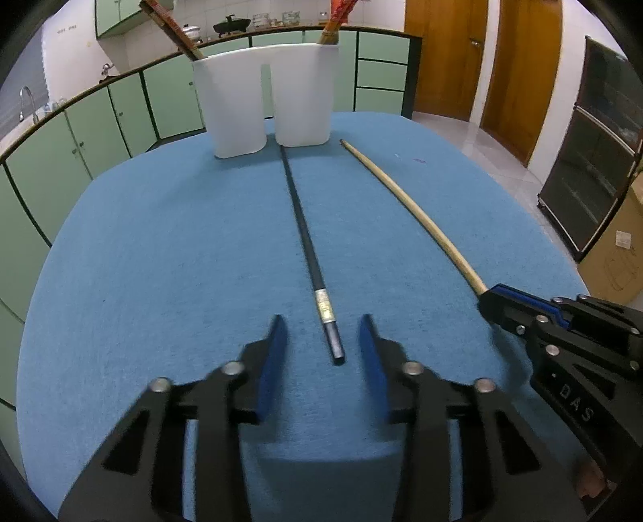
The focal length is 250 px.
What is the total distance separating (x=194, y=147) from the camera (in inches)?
10.80

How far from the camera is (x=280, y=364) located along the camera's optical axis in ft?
0.333

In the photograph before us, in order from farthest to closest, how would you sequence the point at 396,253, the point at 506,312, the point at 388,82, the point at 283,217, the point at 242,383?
the point at 388,82 > the point at 283,217 > the point at 396,253 > the point at 506,312 > the point at 242,383

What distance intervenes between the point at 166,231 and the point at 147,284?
5.2 cm

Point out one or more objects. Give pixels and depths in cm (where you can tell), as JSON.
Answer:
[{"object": "white two-cup holder", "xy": [301, 97], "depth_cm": 20.5}, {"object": "light wooden chopstick", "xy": [418, 213], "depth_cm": 17.3}, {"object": "blue table", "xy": [160, 261], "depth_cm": 14.9}, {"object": "dark cabinet", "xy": [586, 168]}, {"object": "black chopstick", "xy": [309, 249], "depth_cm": 14.8}]

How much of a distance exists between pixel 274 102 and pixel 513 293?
25.6 centimetres

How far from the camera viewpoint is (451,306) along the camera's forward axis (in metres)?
0.128

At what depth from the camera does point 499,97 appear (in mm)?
1605

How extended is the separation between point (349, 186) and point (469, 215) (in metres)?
0.107

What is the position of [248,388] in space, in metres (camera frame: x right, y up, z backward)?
(-0.025, -0.042, -0.073)

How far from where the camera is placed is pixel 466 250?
0.508 ft

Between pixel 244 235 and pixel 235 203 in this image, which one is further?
pixel 235 203

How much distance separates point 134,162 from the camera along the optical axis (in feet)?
0.892

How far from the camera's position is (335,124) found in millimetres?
304

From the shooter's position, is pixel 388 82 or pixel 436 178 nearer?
pixel 436 178

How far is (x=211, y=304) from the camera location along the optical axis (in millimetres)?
129

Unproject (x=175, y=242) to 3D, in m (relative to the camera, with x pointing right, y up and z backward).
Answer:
(-0.111, 0.016, -0.160)

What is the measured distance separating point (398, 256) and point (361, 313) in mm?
48
